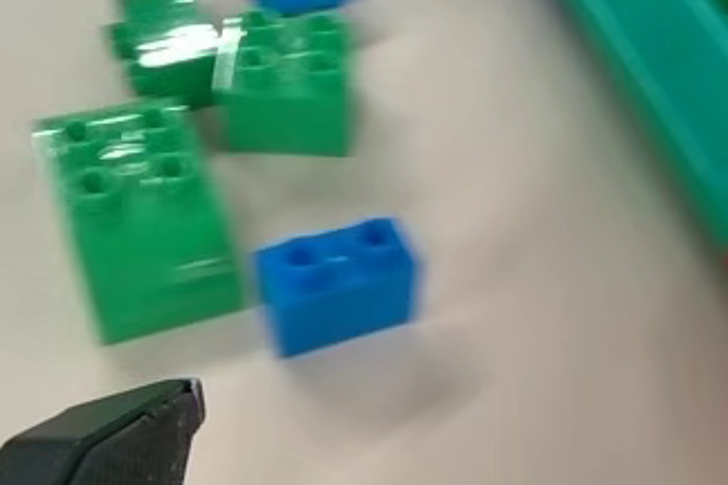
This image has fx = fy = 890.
If the aim is to nudge the green block at pixel column 144, row 212 so it ends up further from the small blue block at pixel column 338, row 286, should the gripper contact the green block at pixel column 144, row 212 on its left or right side from the camera's perspective?
=> right
If image x increased to the left instead, would the x of the small blue block at pixel column 338, row 286 minus the x of the green block at pixel column 144, row 212 be positive or negative?
=> negative
